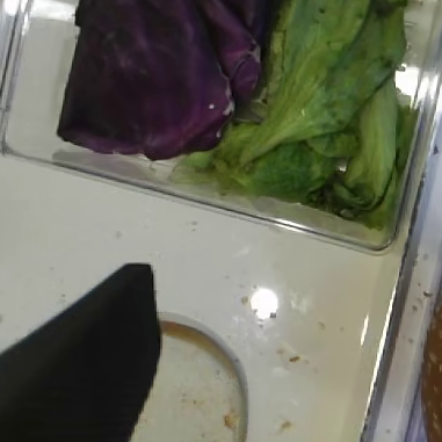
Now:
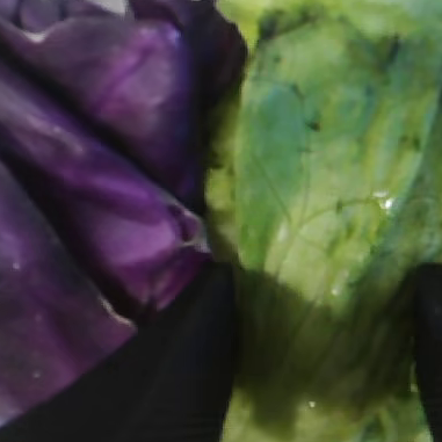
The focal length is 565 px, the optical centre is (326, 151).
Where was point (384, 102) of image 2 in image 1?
out of view
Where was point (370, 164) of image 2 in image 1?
[337, 21]
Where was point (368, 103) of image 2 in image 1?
[344, 0]
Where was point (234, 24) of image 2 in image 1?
out of view
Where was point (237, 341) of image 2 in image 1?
on the gripper
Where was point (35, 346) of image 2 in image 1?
[189, 83]
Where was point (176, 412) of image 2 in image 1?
on the gripper
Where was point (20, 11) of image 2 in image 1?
out of view
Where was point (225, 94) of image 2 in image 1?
out of view
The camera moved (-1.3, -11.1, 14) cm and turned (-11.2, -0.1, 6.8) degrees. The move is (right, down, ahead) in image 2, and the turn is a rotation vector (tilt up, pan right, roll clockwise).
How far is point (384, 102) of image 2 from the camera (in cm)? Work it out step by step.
Match in image 1: out of view, so can't triangulate
Depth by eye ≈ 10.2 cm
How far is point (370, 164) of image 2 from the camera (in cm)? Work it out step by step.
Match in image 1: (337, 21)
Lens distortion: small
With the camera's turn undone = (337, 21) rotated by (11.2, 0.1, -6.8) degrees = (315, -103)
Parallax in y = -103 − 164 = -267 px
Pixels from centre = -103 − 151 = -254 px
Depth = (focal length × move down − pixels from centre × move ahead) ÷ parallax = (565 × (-11.1) − (-254) × 14) ÷ (-267) = (-6271.5 − (-3556)) ÷ (-267) = -2715.5 ÷ (-267) = 10.2 cm
